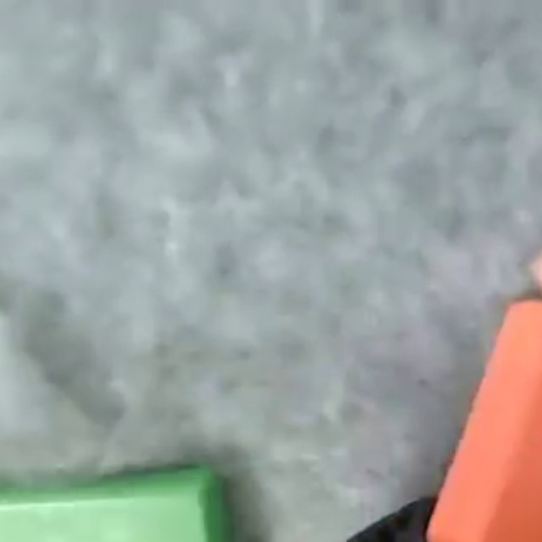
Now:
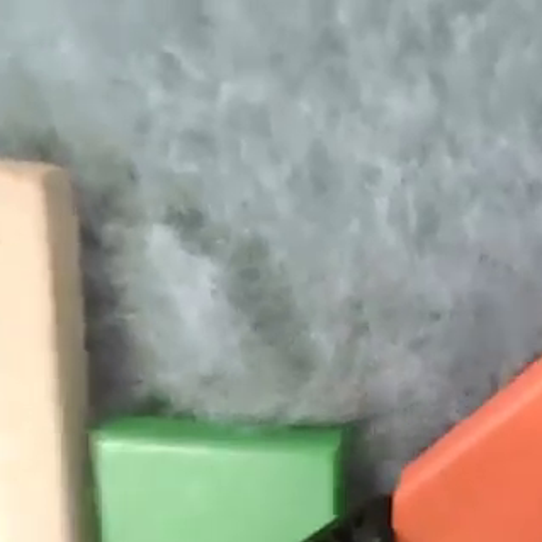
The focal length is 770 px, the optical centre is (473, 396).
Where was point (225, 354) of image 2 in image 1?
[26, 411]
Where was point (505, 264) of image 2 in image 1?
[308, 296]
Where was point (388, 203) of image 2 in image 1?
[179, 244]
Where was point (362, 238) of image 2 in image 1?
[157, 282]
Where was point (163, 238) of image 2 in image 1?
out of view
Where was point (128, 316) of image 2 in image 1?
out of view
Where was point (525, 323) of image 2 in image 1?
[338, 355]
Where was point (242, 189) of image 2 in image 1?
[28, 242]
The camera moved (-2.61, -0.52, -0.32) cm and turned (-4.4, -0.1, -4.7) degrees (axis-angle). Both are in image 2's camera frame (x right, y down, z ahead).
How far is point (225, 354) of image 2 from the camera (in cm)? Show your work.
In image 1: (26, 411)
Lens distortion: small
Without the rotation = (26, 411) rotated by (4.4, 0.1, 4.7) degrees = (29, 315)
Parallax in x = 29 − 225 = -196 px
Pixels from centre = 29 − 473 = -444 px
Depth = (focal length × move right − pixels from centre × move ahead) ÷ parallax = (770 × (-2.61) − (-444) × (-0.32)) ÷ (-196) = (-2009.7 − 142.08) ÷ (-196) = -2151.78 ÷ (-196) = 11.0 cm
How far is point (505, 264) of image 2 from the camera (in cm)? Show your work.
In image 1: (308, 296)
Lens distortion: small
Without the rotation = (308, 296) rotated by (4.4, 0.1, 4.7) degrees = (318, 222)
Parallax in x = 318 − 505 = -187 px
Pixels from centre = 318 − 473 = -155 px
Depth = (focal length × move right − pixels from centre × move ahead) ÷ parallax = (770 × (-2.61) − (-155) × (-0.32)) ÷ (-187) = (-2009.7 − 49.6) ÷ (-187) = -2059.3 ÷ (-187) = 11.0 cm
